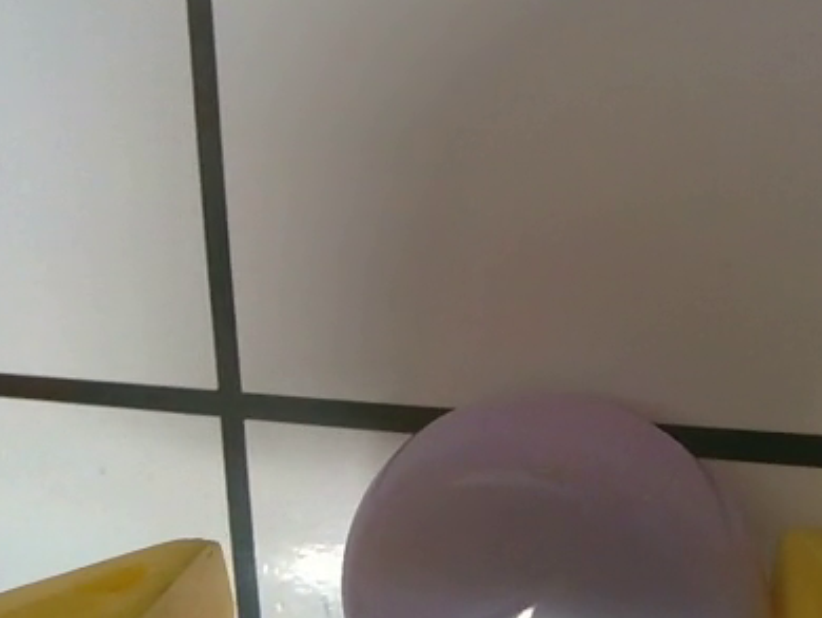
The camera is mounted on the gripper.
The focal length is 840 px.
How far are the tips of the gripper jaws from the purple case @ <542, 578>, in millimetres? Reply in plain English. The Euclidean distance from the gripper fingertips to the purple case @ <542, 578> is 6 mm.
